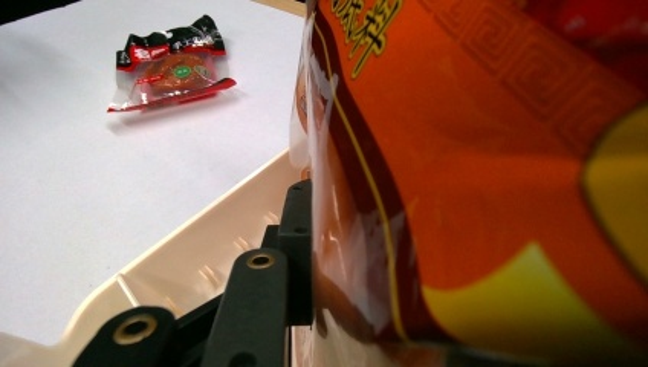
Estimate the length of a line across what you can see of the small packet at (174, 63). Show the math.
Real span ~ 12.2 cm
Edge pixels: (117, 78), (225, 51)
Span in the image = sqrt((225 - 117)**2 + (78 - 51)**2) = 111 px
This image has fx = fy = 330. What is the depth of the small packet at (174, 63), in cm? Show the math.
Depth = focal length * real span / span in the image = 330 * 12.2 / 111 = 36.3 cm
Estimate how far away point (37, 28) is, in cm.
45.5
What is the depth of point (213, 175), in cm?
26.2
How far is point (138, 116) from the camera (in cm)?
31.6
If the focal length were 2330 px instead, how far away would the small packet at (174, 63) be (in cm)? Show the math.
Depth = focal length * real span / span in the image = 2330 * 12.2 / 111 = 256.1 cm
